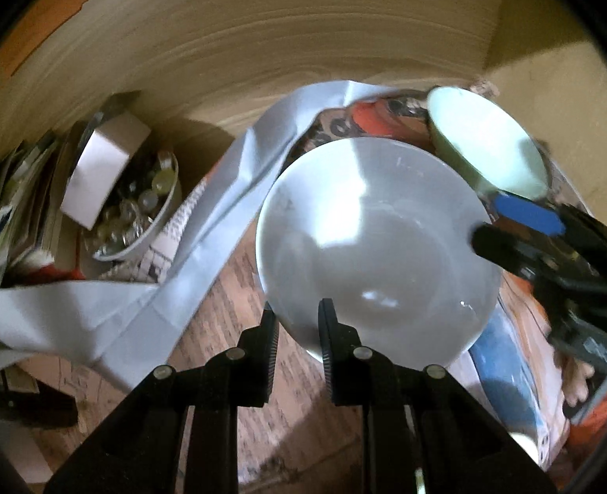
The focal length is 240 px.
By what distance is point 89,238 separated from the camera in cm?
13.1

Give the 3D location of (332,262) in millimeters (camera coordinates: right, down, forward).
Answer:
(18, 10, 152)

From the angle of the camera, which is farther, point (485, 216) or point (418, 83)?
point (418, 83)

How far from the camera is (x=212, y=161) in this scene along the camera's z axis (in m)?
0.22

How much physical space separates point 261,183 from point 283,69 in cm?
10.6

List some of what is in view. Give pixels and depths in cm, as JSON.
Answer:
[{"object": "white bowl", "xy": [374, 243], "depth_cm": 15.6}, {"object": "white box", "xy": [99, 168], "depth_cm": 10.3}, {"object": "crumpled grey-white sheet", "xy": [205, 227], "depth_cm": 16.1}]

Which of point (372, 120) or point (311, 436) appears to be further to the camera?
point (372, 120)

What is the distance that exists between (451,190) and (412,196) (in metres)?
0.03

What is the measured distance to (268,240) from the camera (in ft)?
0.40

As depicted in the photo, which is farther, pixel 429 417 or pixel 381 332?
pixel 381 332

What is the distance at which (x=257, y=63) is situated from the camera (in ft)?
0.50

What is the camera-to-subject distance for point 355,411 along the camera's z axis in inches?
4.65

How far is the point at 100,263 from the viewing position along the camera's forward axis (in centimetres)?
14.1

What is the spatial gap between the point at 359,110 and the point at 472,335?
23.4 centimetres

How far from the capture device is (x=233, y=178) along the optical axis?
0.538 ft

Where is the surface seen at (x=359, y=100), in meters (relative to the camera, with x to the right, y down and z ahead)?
(0.061, -0.155, 0.217)

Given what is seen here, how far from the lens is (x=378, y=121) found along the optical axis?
22.1cm

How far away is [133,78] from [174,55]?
0.04 metres
